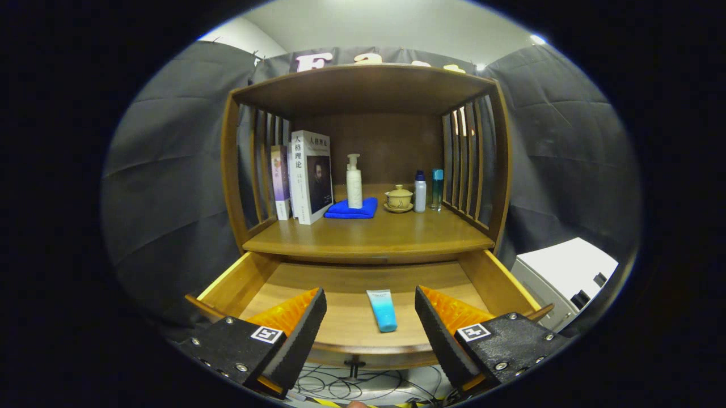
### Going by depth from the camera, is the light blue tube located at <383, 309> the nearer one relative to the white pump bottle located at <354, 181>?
Yes.

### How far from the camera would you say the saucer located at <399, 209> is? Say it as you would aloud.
Fifty-two centimetres.

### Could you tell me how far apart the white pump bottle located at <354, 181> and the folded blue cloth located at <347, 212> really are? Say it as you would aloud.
Eleven centimetres.

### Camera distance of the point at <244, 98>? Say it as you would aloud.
Twenty-six centimetres.

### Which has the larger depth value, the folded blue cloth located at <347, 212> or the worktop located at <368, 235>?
The folded blue cloth.

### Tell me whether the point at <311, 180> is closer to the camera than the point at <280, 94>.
No.

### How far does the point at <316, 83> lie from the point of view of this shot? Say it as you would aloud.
Twenty-eight centimetres.

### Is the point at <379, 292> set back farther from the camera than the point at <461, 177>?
No.

